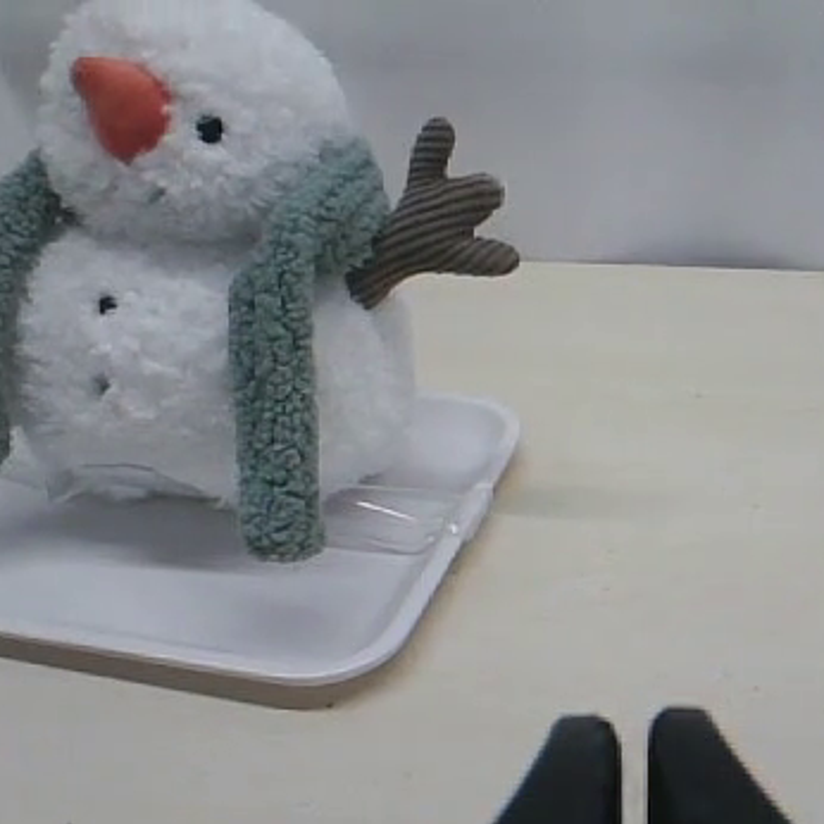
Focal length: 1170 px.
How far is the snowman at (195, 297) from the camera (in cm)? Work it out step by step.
True size ≈ 18.1 cm
Edges: (78, 489), (335, 71)
Apparent size = √((335 - 78)² + (489 - 71)²) = 491 px
Depth = focal length × true size / apparent size = 1170 × 18.1 / 491 = 43.1 cm
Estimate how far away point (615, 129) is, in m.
0.672
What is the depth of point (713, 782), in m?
0.098
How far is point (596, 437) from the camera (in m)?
0.540
